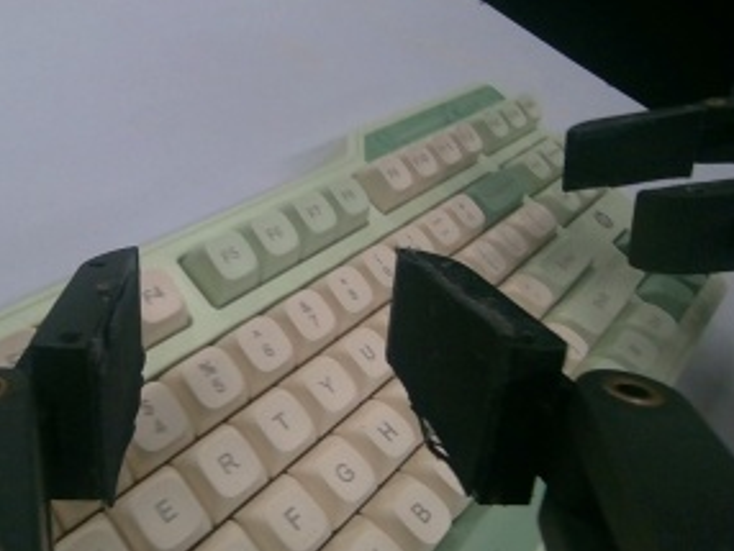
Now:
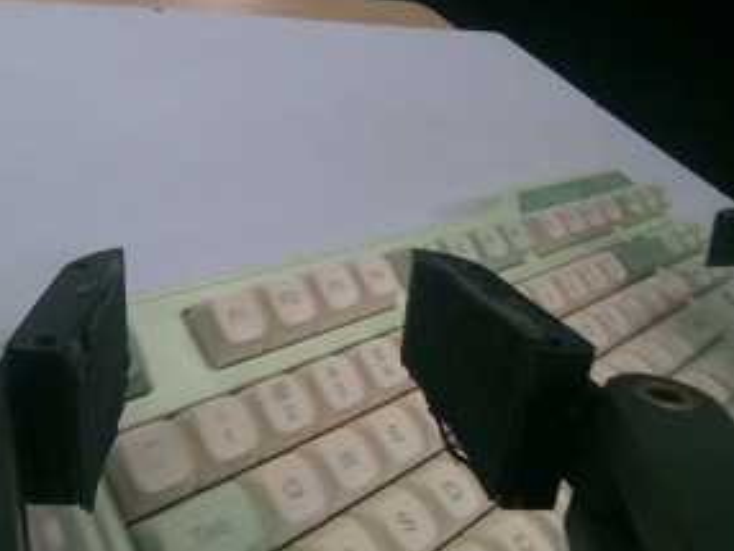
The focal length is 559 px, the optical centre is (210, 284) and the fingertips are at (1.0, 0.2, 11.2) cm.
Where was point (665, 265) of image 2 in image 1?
[532, 194]
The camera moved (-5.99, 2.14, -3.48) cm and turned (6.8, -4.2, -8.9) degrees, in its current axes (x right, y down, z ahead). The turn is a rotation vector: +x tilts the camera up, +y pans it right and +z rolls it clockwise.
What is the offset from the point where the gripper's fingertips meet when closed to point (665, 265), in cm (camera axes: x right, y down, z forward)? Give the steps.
In image 1: (532, 194)
Lens distortion: small
Corrected for the turn = (532, 194) rotated by (-6.8, 4.2, 8.9) degrees = (592, 314)
Disparity in x = 592 - 665 = -73 px
Pixels from centre = 592 - 210 = 382 px
Depth = (focal length * move right - pixels from centre * move ahead) / disparity = (559 * (-5.99) - 382 * (-3.48)) / (-73) = (-3348.41 - (-1329.36)) / (-73) = -2019.05 / (-73) = 27.7 cm
Right of the camera ~ 22.8 cm
Down from the camera ~ -1.0 cm
Offset = (right, down, depth) - fingertips = (22.8, -1.0, 27.7) - (1.0, 0.2, 11.2) = (21.8, -1.2, 16.5) cm
Is that point where the fingertips would close? no
